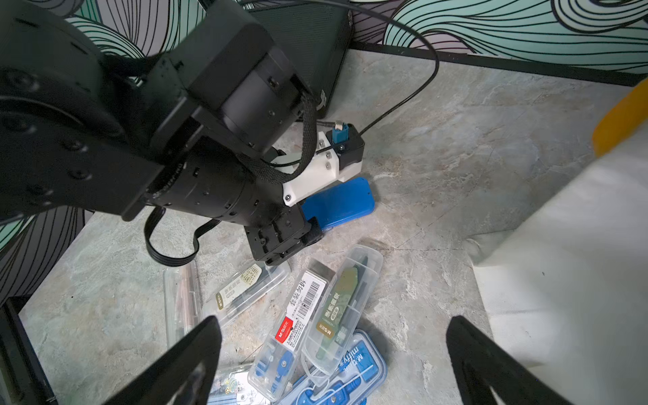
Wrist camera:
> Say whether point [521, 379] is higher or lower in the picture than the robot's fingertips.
In the picture, point [521, 379] appears lower than the robot's fingertips.
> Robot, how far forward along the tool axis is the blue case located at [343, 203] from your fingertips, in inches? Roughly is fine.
Around 8 in forward.
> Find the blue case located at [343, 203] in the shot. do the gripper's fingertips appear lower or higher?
In the shot, the gripper's fingertips appear lower than the blue case located at [343, 203].
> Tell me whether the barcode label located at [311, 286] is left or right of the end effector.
Left!
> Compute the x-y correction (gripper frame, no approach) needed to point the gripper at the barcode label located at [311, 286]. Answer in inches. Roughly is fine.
It's 1 in to the left and 5 in down.
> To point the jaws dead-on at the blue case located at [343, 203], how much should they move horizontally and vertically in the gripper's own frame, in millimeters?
The sideways and vertical offset from the gripper's axis to the blue case located at [343, 203] is 18 mm to the right and 54 mm down.
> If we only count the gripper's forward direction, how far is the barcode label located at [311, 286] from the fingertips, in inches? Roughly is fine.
Roughly 6 in.
